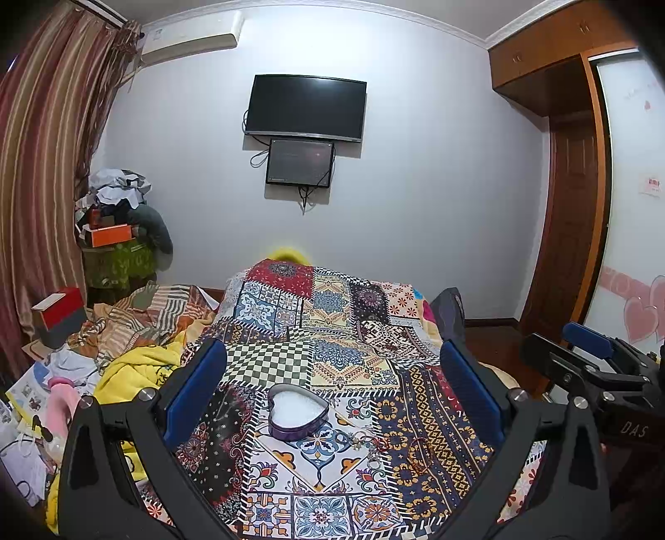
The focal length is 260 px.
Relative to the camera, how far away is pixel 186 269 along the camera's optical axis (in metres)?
1.652

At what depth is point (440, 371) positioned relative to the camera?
1.609 feet

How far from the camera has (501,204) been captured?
1.679 m

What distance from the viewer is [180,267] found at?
1643mm

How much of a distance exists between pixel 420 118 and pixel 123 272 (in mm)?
2179

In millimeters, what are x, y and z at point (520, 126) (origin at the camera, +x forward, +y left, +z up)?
(1499, -1602, 1220)

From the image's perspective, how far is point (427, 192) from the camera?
5.335 ft

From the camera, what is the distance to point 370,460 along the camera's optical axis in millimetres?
296

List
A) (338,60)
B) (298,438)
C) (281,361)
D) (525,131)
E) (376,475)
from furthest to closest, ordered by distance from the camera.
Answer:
(525,131) > (338,60) > (281,361) > (298,438) > (376,475)

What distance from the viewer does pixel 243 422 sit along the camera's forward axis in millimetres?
333

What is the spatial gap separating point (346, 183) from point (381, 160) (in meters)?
0.279

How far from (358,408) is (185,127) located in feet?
6.216

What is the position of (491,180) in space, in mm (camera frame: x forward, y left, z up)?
(1620, -1215, 680)

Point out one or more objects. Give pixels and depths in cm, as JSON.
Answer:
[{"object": "purple heart-shaped tin box", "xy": [297, 415], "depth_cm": 35.0}]

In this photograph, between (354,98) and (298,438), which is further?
(354,98)

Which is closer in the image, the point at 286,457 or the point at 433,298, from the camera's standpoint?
the point at 286,457

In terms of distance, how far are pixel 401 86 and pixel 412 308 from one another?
1491mm

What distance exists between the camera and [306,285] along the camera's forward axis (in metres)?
0.951
